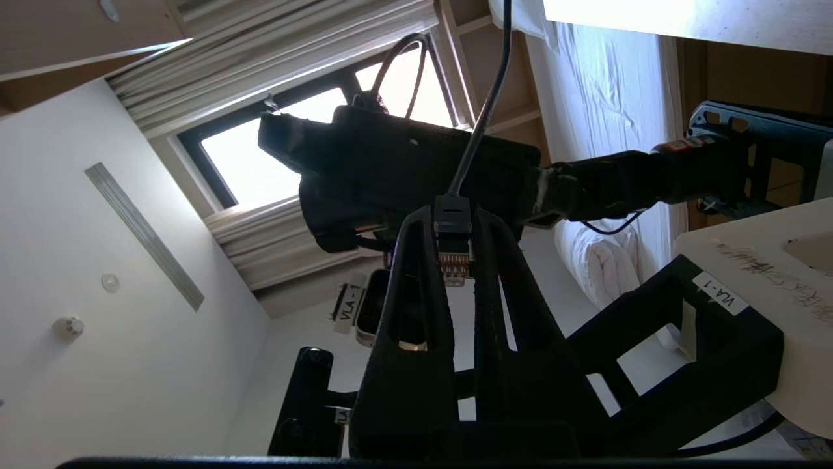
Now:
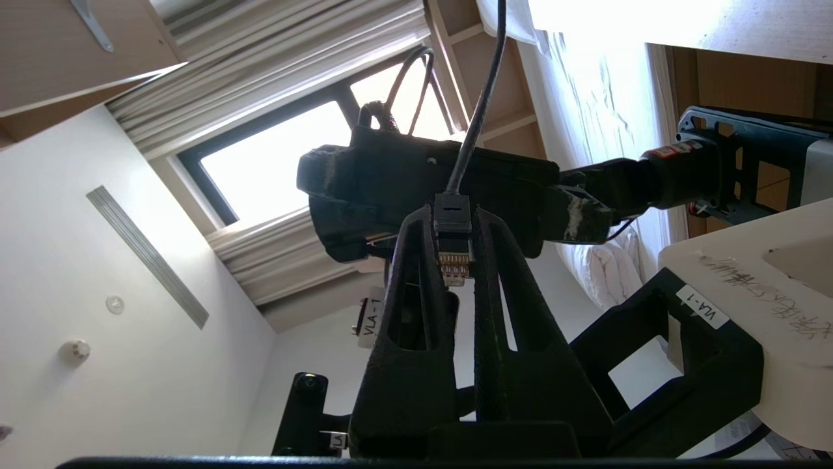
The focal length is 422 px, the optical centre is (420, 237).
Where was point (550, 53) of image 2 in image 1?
[558, 47]
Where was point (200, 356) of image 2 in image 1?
[195, 338]
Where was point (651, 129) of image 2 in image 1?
[657, 126]
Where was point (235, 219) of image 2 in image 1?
[234, 202]
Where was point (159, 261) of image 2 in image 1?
[156, 242]
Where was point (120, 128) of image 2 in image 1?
[120, 105]
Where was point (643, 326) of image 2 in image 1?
[655, 313]
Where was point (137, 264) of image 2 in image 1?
[134, 243]
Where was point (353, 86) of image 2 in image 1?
[358, 73]
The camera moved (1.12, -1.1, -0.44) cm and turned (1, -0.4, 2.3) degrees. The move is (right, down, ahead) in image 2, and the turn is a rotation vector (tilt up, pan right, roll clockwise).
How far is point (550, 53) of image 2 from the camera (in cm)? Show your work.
Same point in image 1: (558, 47)
Lens distortion: small
Corrected for the turn = (558, 47) rotated by (-1, 0.4, -2.3) degrees = (553, 50)
Shift in x = 553 - 550 = 3 px, too small to triangulate
Estimated depth ≈ 188.9 cm
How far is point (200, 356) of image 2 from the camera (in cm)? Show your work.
Same point in image 1: (195, 338)
Lens distortion: small
Corrected for the turn = (195, 338) rotated by (-1, 0.4, -2.3) degrees = (202, 354)
Shift in x = 202 - 200 = 2 px, too small to triangulate
Estimated depth ≈ 230.9 cm
